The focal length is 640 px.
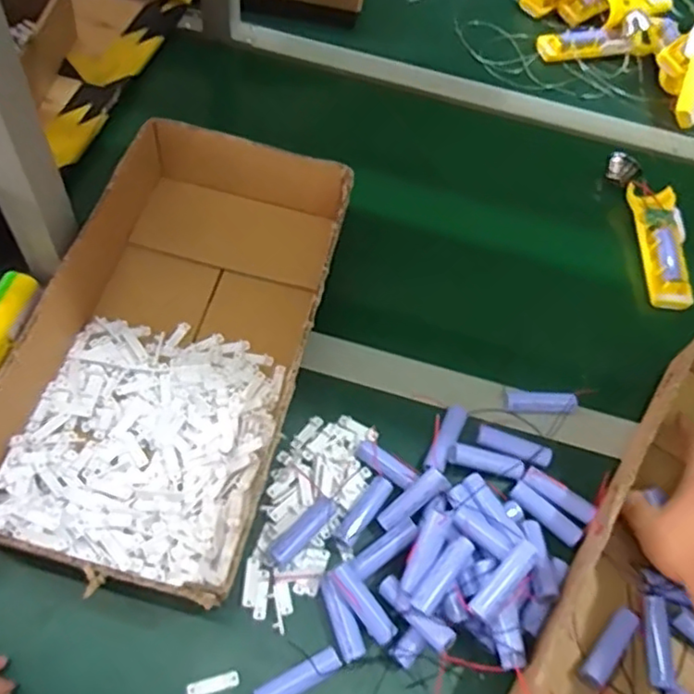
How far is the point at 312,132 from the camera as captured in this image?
40.53 inches

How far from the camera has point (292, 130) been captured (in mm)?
1043

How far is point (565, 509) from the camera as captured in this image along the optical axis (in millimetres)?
557

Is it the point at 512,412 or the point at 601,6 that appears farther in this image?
the point at 601,6

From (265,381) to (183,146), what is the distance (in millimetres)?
258

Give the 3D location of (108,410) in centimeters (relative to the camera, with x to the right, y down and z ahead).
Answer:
(-20.8, 5.5, 55.1)

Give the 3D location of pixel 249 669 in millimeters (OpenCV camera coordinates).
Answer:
(-74, 243, 477)

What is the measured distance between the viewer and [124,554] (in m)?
0.481

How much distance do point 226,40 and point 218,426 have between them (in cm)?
56.8

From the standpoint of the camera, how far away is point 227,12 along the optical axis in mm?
827

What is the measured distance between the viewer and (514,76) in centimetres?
89.5

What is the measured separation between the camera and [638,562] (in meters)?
0.539

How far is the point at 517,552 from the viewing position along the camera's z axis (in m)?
0.477

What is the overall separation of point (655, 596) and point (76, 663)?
45.4 cm

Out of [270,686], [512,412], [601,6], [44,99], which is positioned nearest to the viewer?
[270,686]

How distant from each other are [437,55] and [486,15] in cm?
13.5

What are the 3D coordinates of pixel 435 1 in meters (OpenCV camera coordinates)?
(0.131, -0.514, 0.965)

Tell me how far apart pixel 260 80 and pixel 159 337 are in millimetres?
526

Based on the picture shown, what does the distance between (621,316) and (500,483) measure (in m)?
0.281

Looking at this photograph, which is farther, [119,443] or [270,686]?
[119,443]

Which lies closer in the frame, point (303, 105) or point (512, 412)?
point (512, 412)

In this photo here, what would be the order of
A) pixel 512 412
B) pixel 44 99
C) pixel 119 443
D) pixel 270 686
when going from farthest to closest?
pixel 44 99, pixel 512 412, pixel 119 443, pixel 270 686

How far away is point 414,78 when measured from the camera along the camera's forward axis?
88.3 cm
